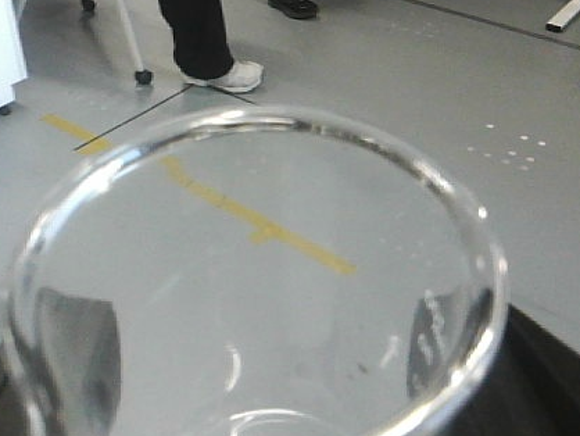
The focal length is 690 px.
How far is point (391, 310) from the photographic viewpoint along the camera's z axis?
12.3cm

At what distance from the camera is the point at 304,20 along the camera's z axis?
108.26 inches

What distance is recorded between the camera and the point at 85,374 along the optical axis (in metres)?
0.106

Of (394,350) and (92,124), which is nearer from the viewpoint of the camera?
(394,350)

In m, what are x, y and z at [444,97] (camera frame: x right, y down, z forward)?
(0.516, -0.402, 2.289)

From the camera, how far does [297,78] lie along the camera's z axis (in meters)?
2.356

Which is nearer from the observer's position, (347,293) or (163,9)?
(347,293)

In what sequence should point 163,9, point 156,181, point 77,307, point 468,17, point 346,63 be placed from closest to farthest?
point 77,307
point 156,181
point 163,9
point 346,63
point 468,17

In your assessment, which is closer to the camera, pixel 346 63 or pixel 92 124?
pixel 92 124

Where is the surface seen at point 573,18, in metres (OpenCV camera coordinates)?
(1.172, -0.827, 2.845)

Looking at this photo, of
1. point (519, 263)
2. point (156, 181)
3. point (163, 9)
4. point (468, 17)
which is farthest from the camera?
point (468, 17)

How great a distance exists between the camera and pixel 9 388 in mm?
96

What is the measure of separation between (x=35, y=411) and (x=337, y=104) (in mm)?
2174

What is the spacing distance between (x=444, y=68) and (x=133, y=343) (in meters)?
2.434

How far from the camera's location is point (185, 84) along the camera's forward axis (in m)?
2.286

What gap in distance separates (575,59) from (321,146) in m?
2.711

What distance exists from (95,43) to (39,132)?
63.2 centimetres

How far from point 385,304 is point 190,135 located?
0.047 meters

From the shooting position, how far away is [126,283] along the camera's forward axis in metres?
0.129

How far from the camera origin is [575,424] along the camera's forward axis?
0.087m

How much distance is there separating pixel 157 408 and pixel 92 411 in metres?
0.047

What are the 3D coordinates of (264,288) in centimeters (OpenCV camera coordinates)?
(-0.6, 1.7, 16.5)

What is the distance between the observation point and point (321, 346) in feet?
0.444
